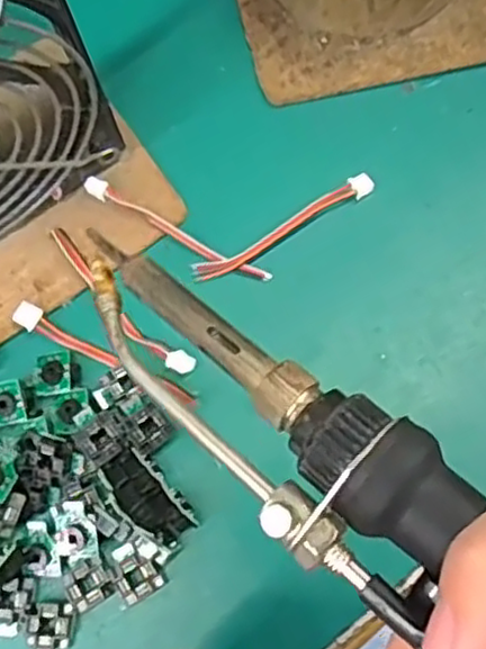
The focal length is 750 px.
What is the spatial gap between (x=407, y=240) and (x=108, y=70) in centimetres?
13.7

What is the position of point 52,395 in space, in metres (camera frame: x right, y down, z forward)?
(-0.066, 0.024, 0.264)

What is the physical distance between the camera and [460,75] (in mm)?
295

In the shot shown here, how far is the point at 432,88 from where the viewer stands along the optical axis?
0.967 feet

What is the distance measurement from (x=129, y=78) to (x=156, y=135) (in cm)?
2.8

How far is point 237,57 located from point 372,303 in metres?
0.114

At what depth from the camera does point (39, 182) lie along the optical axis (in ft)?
0.876

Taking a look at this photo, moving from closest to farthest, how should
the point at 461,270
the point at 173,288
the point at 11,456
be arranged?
the point at 173,288, the point at 11,456, the point at 461,270

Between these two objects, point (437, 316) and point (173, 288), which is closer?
point (173, 288)

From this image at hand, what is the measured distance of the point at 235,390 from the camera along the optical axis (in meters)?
0.268

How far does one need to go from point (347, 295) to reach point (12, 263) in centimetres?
12.4

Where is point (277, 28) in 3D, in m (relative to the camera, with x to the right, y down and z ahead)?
(0.014, -0.120, 0.300)

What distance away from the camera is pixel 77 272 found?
27.7 cm

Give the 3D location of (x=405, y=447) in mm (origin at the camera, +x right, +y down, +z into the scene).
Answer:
(30, 23, 138)

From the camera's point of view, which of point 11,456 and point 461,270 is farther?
point 461,270

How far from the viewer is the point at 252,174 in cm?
28.7

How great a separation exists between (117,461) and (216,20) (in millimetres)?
180

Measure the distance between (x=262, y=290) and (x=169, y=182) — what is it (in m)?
0.056

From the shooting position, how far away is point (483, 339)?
0.271 m

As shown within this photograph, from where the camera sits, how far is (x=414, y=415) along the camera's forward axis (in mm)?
267

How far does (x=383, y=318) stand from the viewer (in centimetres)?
27.3

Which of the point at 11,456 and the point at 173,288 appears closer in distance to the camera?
the point at 173,288

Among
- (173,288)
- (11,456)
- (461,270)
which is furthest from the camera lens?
(461,270)
